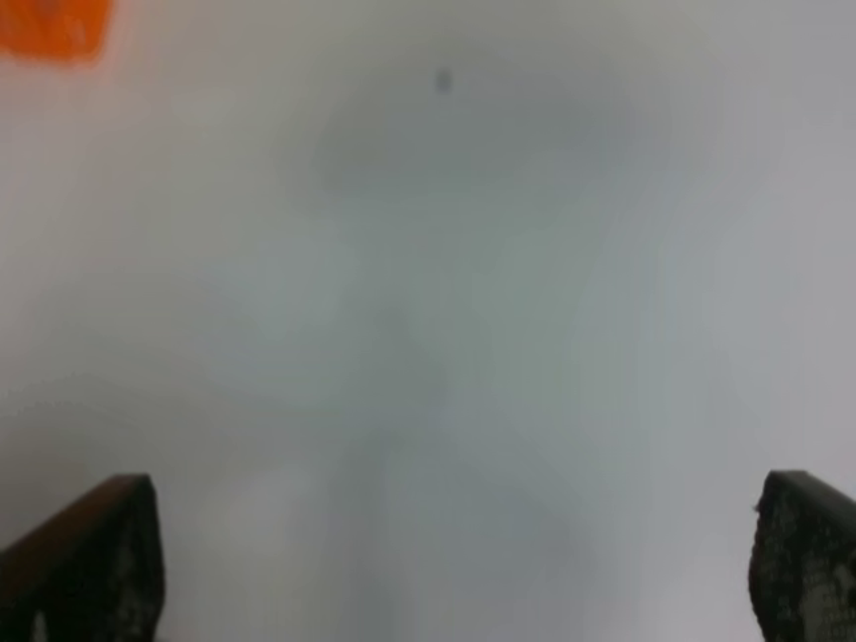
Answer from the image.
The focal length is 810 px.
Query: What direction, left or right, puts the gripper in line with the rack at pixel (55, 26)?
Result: left
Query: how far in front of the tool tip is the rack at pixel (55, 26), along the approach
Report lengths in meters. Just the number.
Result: 0.302
